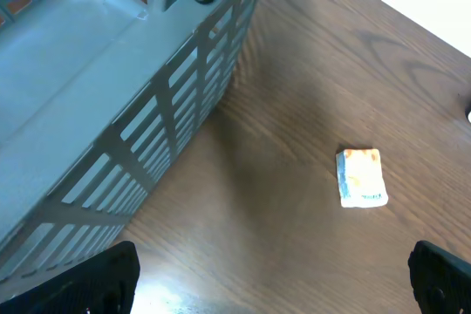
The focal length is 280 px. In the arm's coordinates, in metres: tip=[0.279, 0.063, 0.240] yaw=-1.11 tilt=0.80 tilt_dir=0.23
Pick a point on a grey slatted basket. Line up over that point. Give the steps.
Grey slatted basket: at (153, 119)
Spot straight below the gripper: (218, 252)
Offset right in the picture ~ -0.055 m
Offset up in the picture ~ 0.075 m
Picture right, in the arm's axes = (cos(yaw), sin(yaw)) = (cos(-1.11), sin(-1.11)) = (0.445, -0.896)
Picture up, in the arm's axes = (-sin(yaw), cos(yaw)) = (0.896, 0.445)
Move = offset right * picture right + offset up * picture up = -0.055 * (0.445, -0.896) + 0.075 * (0.896, 0.445) = (0.043, 0.083) m
New position = tip + move = (0.279, 0.063) + (0.043, 0.083) = (0.322, 0.146) m
Length of the move = sqrt(0.043**2 + 0.083**2) = 0.093 m
Already lined up (within 0.02 m)? 0.093 >= 0.02, so no
